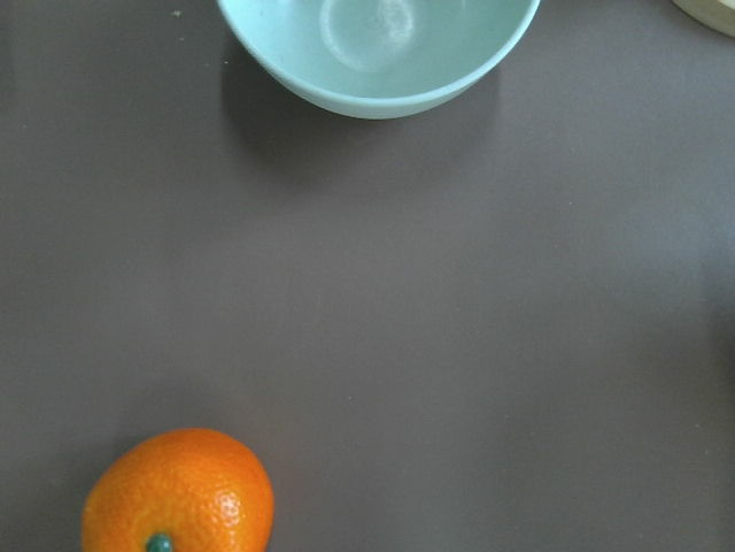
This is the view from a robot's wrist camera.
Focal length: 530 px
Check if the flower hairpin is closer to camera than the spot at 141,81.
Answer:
Can't see any flower hairpin.
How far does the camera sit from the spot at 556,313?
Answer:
254mm.
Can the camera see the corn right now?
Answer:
No.
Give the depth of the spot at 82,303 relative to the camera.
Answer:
252mm.
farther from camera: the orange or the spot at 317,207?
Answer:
The spot at 317,207.
